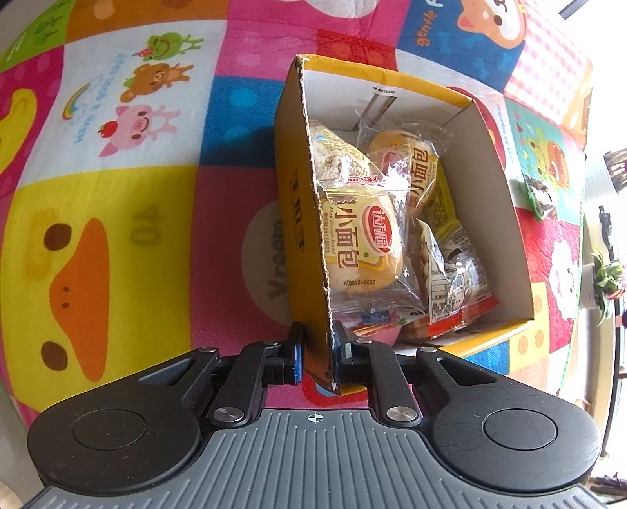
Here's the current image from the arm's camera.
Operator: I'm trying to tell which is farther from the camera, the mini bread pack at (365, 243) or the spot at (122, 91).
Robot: spot at (122, 91)
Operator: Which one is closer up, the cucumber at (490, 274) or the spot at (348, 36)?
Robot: No cucumber in this image
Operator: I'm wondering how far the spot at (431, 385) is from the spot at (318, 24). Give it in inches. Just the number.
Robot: 13.3
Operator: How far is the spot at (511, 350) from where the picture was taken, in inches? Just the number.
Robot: 9.9
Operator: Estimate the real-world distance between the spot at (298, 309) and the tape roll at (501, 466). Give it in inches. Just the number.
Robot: Tape roll not found
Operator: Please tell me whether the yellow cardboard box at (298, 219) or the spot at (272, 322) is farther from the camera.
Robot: spot at (272, 322)
